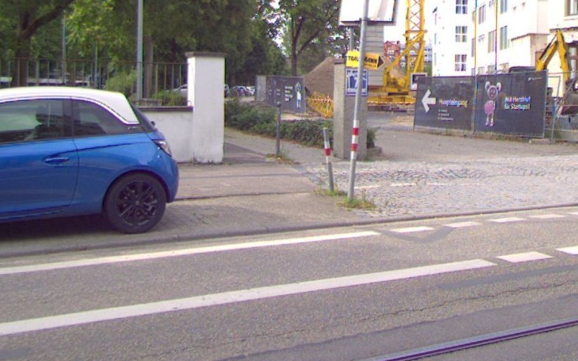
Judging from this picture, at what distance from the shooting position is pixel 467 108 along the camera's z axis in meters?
22.2

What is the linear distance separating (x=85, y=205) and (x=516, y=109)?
50.3 feet

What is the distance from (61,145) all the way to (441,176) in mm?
6517

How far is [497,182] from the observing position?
11373 mm

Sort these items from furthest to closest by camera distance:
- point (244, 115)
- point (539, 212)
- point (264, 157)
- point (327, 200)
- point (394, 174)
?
point (244, 115) → point (264, 157) → point (394, 174) → point (327, 200) → point (539, 212)

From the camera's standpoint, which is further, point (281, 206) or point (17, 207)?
point (281, 206)

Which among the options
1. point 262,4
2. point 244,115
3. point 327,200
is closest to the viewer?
point 327,200

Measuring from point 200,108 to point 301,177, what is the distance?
2.63 metres

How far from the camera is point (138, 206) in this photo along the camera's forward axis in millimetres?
8581

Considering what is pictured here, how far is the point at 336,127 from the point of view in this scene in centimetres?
1381

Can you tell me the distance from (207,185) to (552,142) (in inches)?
437

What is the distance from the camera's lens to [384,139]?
57.1 ft

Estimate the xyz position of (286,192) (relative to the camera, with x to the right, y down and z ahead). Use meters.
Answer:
(-0.01, 0.14, 9.66)

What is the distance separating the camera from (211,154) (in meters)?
12.7

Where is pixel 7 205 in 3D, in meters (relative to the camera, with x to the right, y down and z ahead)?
(-2.69, 0.21, 7.07)

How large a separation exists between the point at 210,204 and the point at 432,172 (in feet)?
15.2

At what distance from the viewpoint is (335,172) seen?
1143 cm

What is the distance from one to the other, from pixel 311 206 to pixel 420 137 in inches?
403

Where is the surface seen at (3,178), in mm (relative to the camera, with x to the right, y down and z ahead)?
(-2704, -41, 6977)

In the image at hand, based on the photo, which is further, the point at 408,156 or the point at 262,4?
the point at 262,4

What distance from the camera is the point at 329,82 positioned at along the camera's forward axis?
45.8 ft

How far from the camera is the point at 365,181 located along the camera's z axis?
35.5ft

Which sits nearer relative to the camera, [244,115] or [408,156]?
[408,156]
